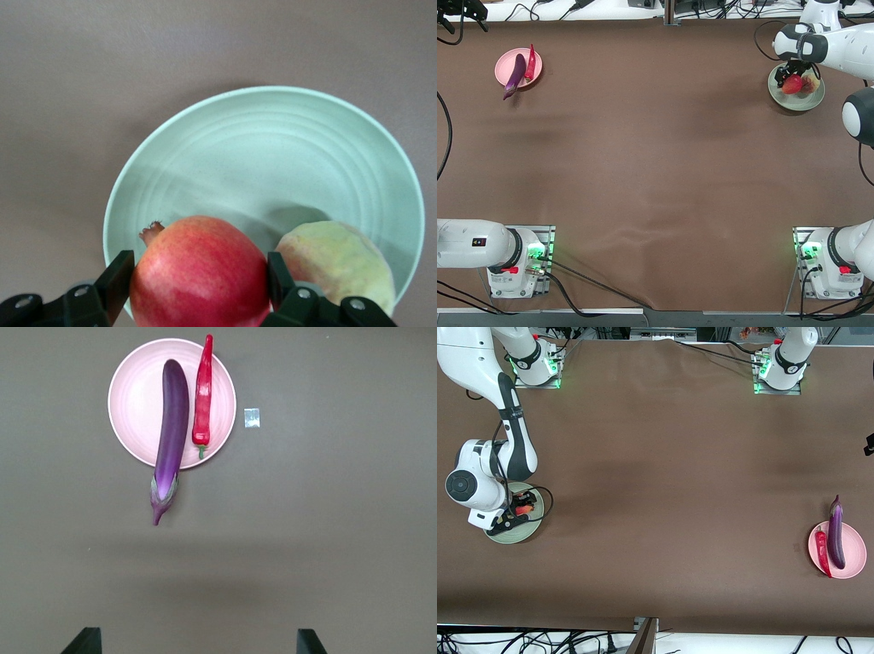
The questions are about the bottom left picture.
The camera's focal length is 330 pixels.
> Is the tiny pale square tag at (252, 418) less than 30 cm from where the fingers end?
no
